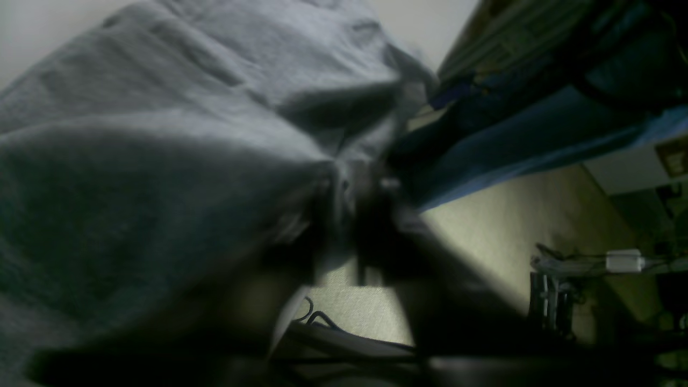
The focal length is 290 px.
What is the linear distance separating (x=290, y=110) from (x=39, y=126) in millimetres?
137

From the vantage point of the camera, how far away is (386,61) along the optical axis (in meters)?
0.306

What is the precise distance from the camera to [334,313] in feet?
3.249

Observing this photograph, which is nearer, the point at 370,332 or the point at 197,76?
the point at 197,76

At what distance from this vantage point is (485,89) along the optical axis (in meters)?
0.906

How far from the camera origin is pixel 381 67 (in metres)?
0.280

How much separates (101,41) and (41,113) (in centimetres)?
5.8

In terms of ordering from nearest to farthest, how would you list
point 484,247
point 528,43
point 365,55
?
point 365,55
point 528,43
point 484,247

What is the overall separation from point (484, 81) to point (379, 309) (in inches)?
33.15

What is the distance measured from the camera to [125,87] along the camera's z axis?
0.171 metres

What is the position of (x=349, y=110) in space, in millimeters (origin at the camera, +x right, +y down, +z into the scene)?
(-1, -76, 261)

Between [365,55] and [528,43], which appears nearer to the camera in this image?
[365,55]

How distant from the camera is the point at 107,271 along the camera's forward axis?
14.1 cm

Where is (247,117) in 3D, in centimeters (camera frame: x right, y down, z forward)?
(-7.0, -5.4, 19.9)

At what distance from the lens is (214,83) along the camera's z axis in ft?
0.659

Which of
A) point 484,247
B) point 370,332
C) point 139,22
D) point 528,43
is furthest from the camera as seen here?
point 484,247

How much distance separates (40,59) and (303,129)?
15.4cm

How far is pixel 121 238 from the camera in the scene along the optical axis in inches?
5.69

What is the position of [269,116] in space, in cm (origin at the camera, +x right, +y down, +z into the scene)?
(-5.8, -5.7, 20.8)

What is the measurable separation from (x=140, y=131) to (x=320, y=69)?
13.8cm

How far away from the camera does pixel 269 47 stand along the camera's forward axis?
0.221 m

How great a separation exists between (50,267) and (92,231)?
23 millimetres

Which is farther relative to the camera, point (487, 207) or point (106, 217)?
point (487, 207)
